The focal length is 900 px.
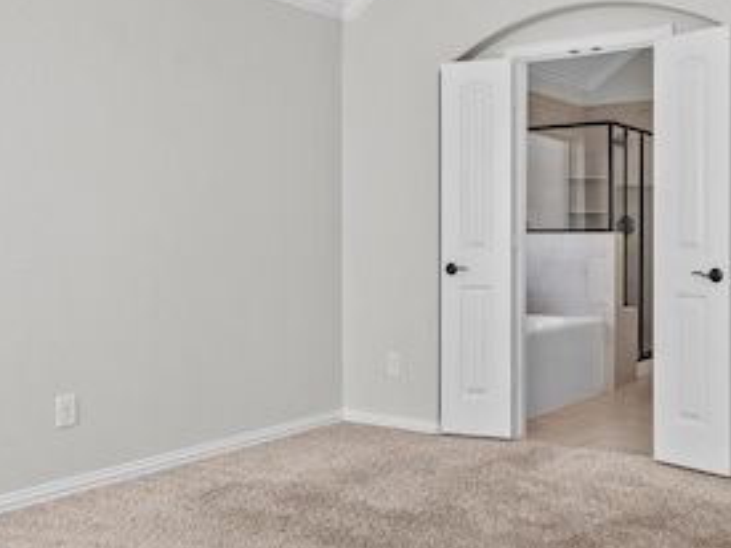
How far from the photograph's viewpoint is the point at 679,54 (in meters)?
3.66

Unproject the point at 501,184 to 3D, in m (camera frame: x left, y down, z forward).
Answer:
(-0.67, -0.44, 4.36)

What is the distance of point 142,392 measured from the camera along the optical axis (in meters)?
4.13

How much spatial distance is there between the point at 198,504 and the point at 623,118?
17.2 feet

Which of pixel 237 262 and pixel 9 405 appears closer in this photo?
pixel 9 405

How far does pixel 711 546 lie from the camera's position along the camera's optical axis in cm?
282

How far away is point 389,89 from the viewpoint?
479 cm

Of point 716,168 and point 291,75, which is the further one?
point 291,75

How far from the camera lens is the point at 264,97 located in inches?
180

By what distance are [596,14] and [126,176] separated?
224cm

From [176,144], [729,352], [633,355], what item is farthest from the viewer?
[633,355]

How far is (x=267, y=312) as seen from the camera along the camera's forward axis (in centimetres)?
463

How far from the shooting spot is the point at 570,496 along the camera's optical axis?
136 inches

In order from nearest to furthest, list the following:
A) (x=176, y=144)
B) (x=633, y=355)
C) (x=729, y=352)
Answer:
(x=729, y=352)
(x=176, y=144)
(x=633, y=355)

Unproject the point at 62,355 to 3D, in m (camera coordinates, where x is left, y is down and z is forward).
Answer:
(1.17, 0.31, 3.84)

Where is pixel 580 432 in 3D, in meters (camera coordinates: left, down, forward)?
(-1.13, 0.83, 4.61)

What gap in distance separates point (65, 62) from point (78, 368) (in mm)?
1227

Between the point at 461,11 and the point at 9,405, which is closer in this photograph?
the point at 9,405

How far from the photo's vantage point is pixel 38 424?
3772 mm

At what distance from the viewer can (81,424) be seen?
12.8 feet

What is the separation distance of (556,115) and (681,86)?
3.84 metres

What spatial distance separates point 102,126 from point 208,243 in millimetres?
735

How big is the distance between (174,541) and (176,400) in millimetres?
1112
